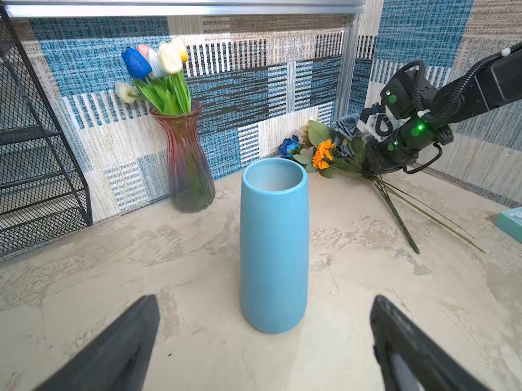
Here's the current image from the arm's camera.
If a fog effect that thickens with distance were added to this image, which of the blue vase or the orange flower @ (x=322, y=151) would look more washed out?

the orange flower

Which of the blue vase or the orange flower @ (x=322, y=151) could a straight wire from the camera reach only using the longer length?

the orange flower

